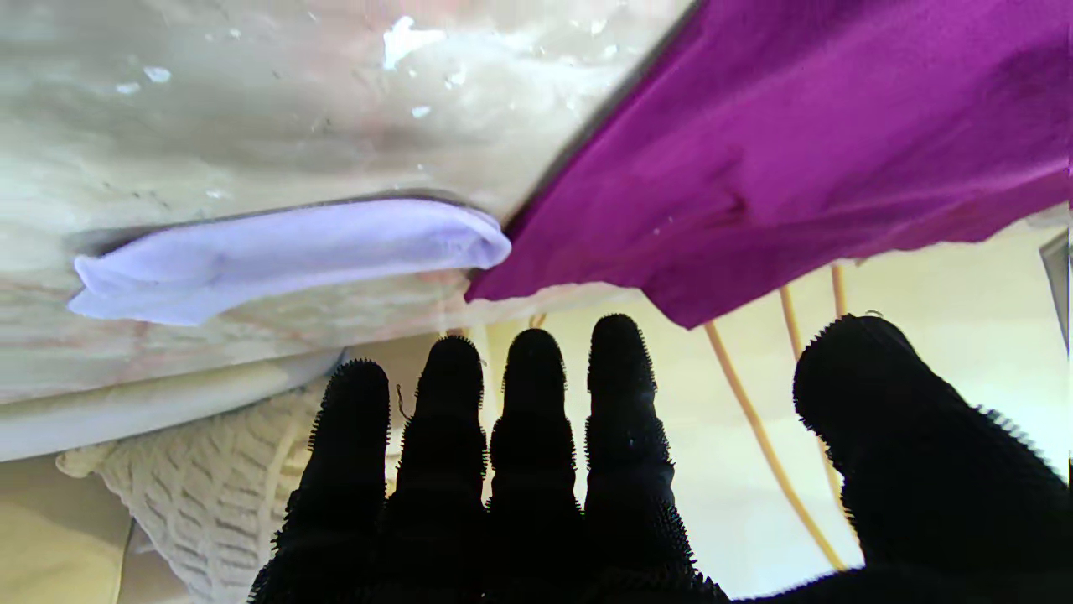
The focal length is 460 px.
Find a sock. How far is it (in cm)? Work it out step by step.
Location: (285, 252)
Edges: (73, 298), (491, 217)
Span in the image = sqrt((491 - 73)^2 + (298 - 217)^2) = 426 px
Physical span ≈ 19.7 cm
Depth = focal length * physical span / span in the image = 460 * 19.7 / 426 = 21.3 cm
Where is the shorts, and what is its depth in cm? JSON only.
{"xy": [796, 160], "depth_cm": 19.0}
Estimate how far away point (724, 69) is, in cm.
12.5
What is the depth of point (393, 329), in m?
0.374
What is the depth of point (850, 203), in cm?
21.2
